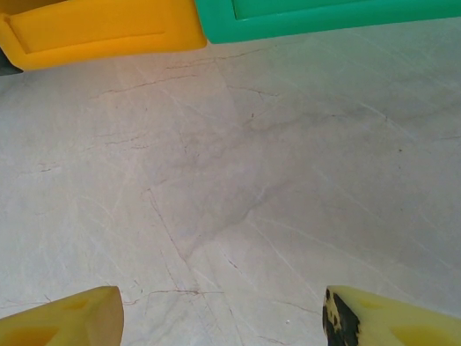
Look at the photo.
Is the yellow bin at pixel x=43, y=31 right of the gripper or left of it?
My answer: left.
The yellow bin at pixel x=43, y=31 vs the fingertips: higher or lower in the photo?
In the photo, the yellow bin at pixel x=43, y=31 appears higher than the fingertips.
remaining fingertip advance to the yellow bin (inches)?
Still 5 inches.
